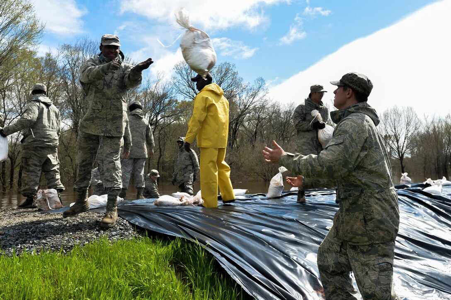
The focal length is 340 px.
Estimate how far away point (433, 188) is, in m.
6.527
